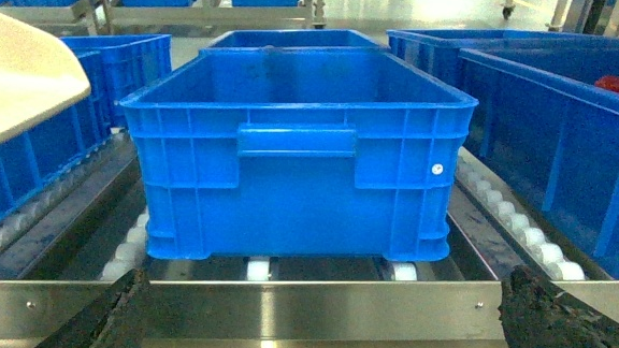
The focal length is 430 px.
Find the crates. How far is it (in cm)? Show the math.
Pixel: (297, 155)
Opposite edges: (134, 144), (458, 148)
Apparent size = sqrt((458 - 134)^2 + (148 - 144)^2) = 324 px
Actual size: about 29.7 cm
Distance from the camera = focal length * actual size / apparent size = 430 * 29.7 / 324 = 39.4 cm
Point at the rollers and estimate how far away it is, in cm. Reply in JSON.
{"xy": [259, 267], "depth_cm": 43.7}
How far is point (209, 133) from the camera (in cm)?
38.5
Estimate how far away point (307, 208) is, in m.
0.420
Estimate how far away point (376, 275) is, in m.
0.457
